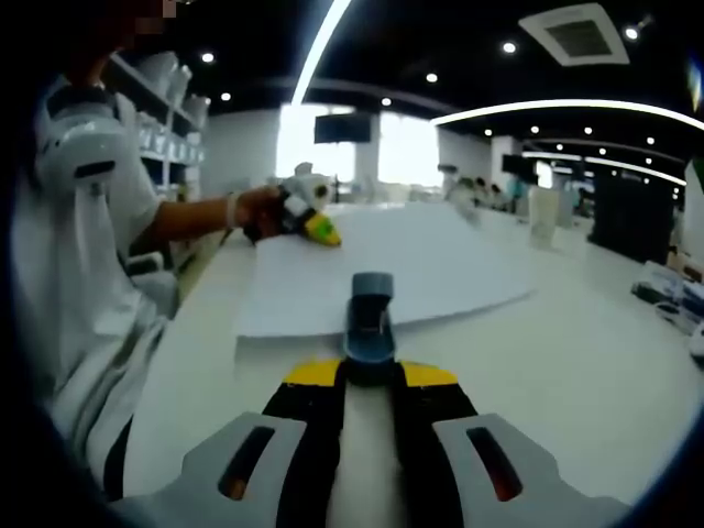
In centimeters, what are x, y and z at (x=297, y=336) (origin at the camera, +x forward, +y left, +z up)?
(15.2, 4.8, -5.6)

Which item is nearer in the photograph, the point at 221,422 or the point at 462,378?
the point at 221,422

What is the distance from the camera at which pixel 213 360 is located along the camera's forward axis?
11.6cm

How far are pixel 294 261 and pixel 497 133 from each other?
7.212 metres

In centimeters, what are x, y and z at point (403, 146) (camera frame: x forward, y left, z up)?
(496.3, -85.0, 253.0)

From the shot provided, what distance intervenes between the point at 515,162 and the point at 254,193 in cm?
455.8

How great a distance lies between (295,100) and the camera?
3.816 meters

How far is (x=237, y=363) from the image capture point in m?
0.118

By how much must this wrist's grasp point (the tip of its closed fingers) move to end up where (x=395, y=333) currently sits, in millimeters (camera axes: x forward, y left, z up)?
(32, -9, 0)

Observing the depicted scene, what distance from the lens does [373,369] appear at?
10.2cm

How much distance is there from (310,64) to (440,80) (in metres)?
2.459

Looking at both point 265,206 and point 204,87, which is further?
point 204,87

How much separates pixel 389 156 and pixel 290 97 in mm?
2575

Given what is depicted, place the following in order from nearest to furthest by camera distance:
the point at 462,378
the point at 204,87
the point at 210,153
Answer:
the point at 462,378 → the point at 204,87 → the point at 210,153

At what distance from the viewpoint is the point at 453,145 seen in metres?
5.371

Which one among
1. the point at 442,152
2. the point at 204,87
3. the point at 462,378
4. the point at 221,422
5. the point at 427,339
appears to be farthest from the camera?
the point at 442,152

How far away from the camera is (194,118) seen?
2.301 meters

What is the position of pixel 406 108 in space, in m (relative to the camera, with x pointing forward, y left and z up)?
(4.715, -0.952, 3.516)

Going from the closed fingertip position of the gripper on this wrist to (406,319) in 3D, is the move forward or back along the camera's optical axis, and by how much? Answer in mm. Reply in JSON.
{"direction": "forward", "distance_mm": 47}

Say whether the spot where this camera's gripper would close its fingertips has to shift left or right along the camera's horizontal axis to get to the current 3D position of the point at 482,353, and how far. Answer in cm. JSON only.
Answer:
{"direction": "right", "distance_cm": 6.6}

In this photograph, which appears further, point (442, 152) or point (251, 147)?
point (442, 152)

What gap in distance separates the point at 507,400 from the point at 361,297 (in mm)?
101

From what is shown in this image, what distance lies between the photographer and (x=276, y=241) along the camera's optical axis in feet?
0.975

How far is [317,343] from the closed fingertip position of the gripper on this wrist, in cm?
4.8

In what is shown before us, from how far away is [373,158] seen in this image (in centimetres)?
480.5

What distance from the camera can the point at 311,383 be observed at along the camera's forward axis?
8.5 centimetres

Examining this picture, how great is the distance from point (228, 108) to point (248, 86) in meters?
0.845
